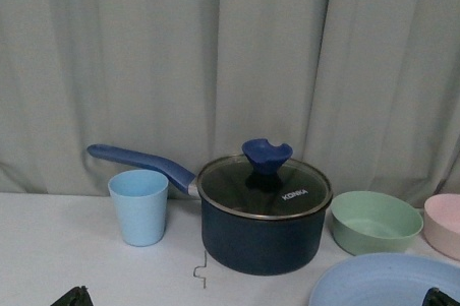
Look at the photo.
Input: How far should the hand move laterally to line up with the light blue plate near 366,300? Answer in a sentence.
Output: The TCP must translate sideways to align with the light blue plate, by 16.3 cm to the right.
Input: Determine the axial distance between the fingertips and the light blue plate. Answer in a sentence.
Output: The approach-axis offset between the TCP and the light blue plate is 25.7 cm.
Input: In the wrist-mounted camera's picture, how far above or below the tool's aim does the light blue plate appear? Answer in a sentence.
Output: The up/down move of the end effector in its own frame that lines it up with the light blue plate is 24.5 cm down.
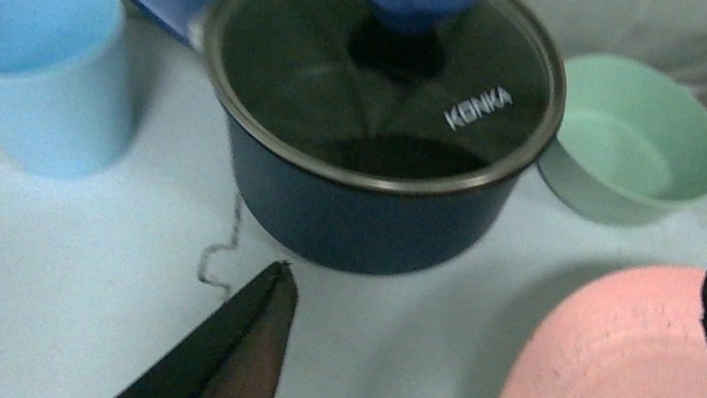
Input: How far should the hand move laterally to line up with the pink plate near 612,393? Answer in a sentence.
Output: The TCP must translate sideways to align with the pink plate near 612,393, by 7.4 cm to the right.
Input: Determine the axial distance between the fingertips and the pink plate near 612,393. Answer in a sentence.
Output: The approach-axis offset between the TCP and the pink plate near 612,393 is 9.2 cm.
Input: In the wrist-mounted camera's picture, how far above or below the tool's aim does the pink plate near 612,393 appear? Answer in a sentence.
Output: The up/down move of the end effector in its own frame that lines it up with the pink plate near 612,393 is 16.1 cm down.
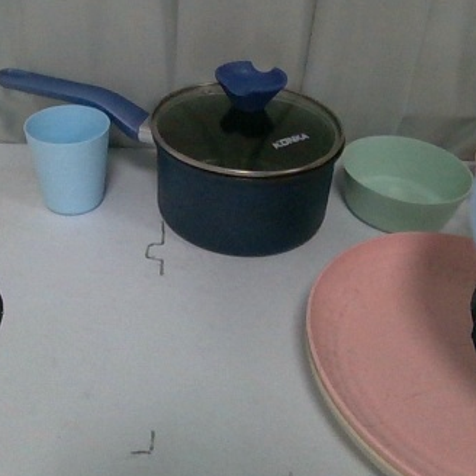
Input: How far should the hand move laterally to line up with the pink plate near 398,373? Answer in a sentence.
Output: The TCP must translate sideways to align with the pink plate, by 14.3 cm to the right.
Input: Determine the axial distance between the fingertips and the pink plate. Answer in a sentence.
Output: The approach-axis offset between the TCP and the pink plate is 18.3 cm.
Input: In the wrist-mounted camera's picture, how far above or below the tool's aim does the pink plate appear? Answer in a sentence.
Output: The up/down move of the end effector in its own frame that lines it up with the pink plate is 24.9 cm down.
